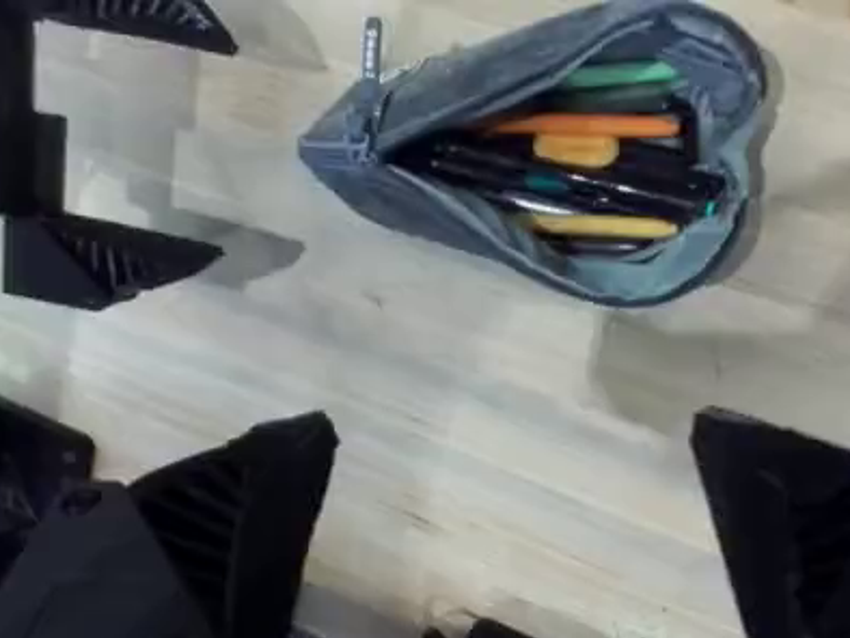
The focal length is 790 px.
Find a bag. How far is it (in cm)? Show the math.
Position in the image: (477, 82)
Edge pixels: (412, 67), (750, 193)
Apparent span = √((750 - 412)² + (193 - 67)²) = 361 px
Actual span ≈ 16.9 cm
Distance from the camera = focal length · actual span / apparent span = 790 · 16.9 / 361 = 37.0 cm
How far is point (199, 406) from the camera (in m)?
0.527
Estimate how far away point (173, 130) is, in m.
0.490
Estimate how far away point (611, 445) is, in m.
0.451
